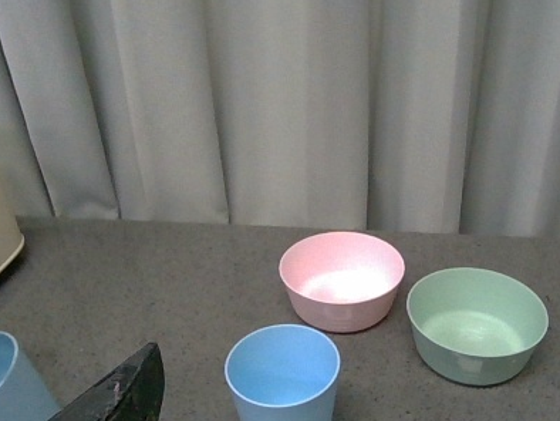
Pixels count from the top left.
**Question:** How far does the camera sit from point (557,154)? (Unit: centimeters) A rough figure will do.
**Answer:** about 61 centimeters

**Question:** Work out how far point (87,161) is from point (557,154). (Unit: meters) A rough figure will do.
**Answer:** about 0.54 meters

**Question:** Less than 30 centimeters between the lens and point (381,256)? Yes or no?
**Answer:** no

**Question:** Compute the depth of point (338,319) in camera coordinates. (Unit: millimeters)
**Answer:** about 504 millimeters

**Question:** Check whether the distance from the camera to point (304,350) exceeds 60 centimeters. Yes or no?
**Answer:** no

